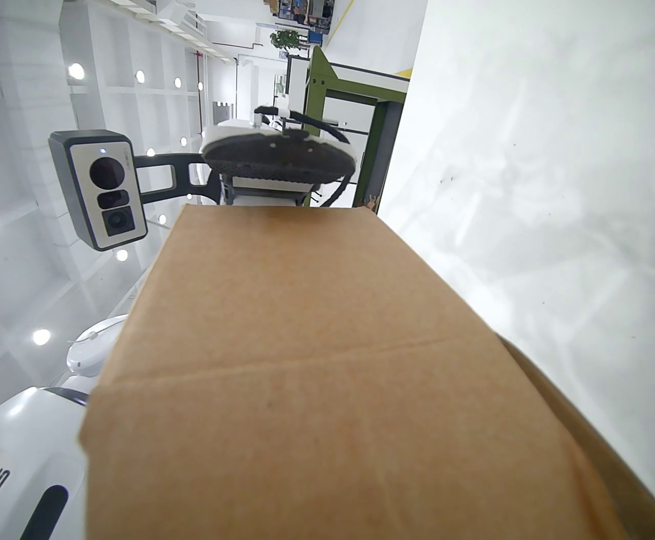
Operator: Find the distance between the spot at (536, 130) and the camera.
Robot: ~201 millimetres
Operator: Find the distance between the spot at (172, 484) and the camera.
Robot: ~41 millimetres
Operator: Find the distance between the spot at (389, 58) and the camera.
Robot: ~1786 millimetres
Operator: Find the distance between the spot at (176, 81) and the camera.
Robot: ~5305 millimetres
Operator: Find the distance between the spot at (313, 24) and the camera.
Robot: ~3994 millimetres
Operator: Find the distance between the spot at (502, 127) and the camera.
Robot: ~237 millimetres
